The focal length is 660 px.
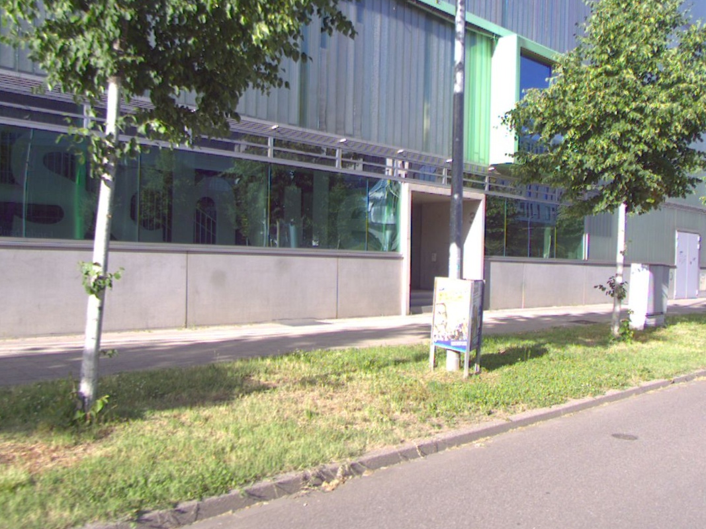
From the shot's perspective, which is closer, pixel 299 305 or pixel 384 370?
pixel 384 370

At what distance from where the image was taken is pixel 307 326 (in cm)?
1213

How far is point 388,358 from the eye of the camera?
9176 mm

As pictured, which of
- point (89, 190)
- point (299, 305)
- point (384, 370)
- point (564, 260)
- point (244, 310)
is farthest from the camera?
point (564, 260)

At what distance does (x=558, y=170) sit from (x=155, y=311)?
8.51 m

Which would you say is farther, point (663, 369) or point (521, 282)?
point (521, 282)

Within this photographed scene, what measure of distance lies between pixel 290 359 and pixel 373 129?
25.2 ft

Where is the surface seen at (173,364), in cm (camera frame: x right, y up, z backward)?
(-218, -117, -782)

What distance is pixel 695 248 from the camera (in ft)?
94.5

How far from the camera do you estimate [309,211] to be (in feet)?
63.5

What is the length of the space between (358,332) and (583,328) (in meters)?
4.94

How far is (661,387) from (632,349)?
2558 mm

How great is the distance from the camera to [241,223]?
50.9m

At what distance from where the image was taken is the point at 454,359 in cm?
883

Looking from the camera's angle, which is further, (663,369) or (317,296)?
(317,296)

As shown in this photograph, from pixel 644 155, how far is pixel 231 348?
8371 mm

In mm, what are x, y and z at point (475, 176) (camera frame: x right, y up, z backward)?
(3186, 2226, -17703)

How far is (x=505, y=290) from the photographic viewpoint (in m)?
18.8

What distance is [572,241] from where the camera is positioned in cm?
2156

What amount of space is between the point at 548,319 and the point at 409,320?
3756mm

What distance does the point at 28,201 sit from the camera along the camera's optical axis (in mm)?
9580

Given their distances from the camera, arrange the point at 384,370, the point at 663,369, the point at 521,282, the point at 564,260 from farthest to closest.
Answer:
the point at 564,260 → the point at 521,282 → the point at 663,369 → the point at 384,370

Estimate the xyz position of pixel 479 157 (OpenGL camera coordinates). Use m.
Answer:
(3.31, 2.72, -17.80)
